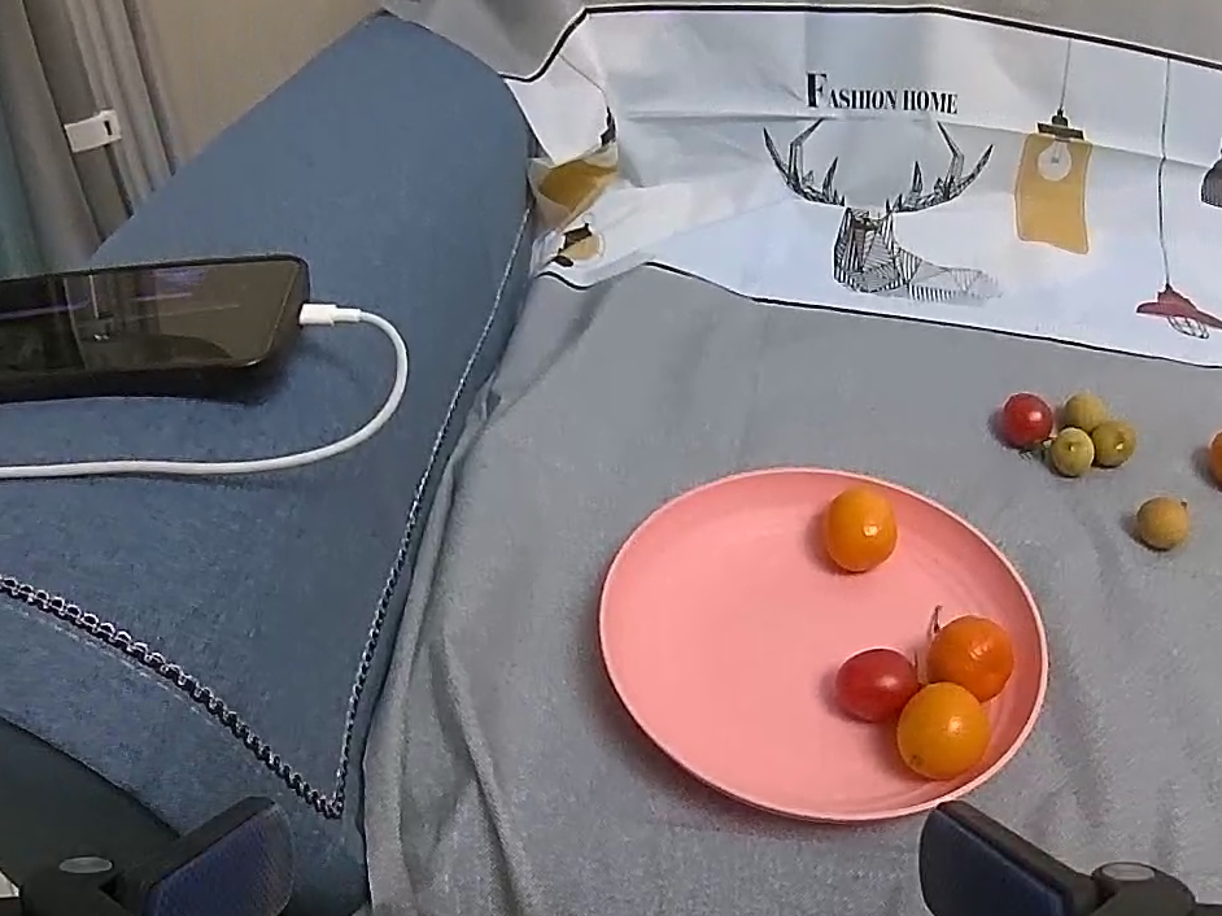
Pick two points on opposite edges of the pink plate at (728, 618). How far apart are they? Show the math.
Actual size: about 19.6 cm
Edge pixels: (601, 605), (1044, 685)
Apparent size = sqrt((1044 - 601)^2 + (685 - 605)^2) = 450 px
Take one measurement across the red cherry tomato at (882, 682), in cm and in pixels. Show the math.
Actual size: about 3.4 cm
Edge pixels: (837, 698), (915, 672)
Apparent size = sqrt((915 - 837)^2 + (698 - 672)^2) = 82 px
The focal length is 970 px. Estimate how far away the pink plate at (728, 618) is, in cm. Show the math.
Distance from the camera = focal length * actual size / apparent size = 970 * 19.6 / 450 = 42.2 cm
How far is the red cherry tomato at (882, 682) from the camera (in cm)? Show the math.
Distance from the camera = focal length * actual size / apparent size = 970 * 3.4 / 82 = 40.2 cm
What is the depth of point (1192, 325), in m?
0.60
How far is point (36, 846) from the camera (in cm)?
28.8
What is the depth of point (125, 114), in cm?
83.4
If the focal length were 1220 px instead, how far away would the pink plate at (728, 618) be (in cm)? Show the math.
Distance from the camera = focal length * actual size / apparent size = 1220 * 19.6 / 450 = 53.1 cm
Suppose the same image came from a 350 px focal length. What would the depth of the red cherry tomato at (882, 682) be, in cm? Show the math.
Distance from the camera = focal length * actual size / apparent size = 350 * 3.4 / 82 = 14.5 cm
